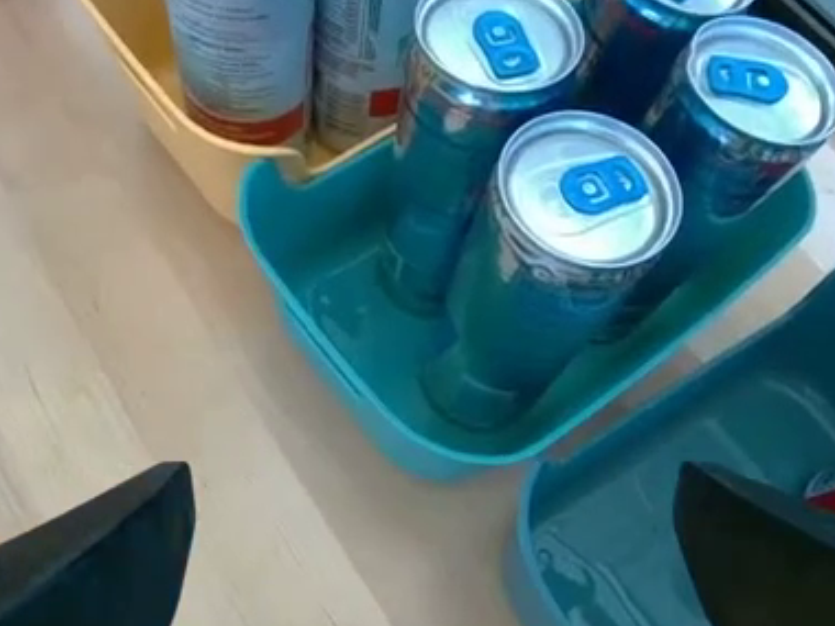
A gripper closing on the grey soda can at x=572, y=229 needs an opening of about 4.9 cm.
When the teal tray at x=315, y=220 and the grey soda can at x=572, y=229 are compared by camera distance, the farther is the teal tray.
The real-world distance between the grey soda can at x=572, y=229 and the teal tray at x=315, y=220 is approximately 14.4 cm.
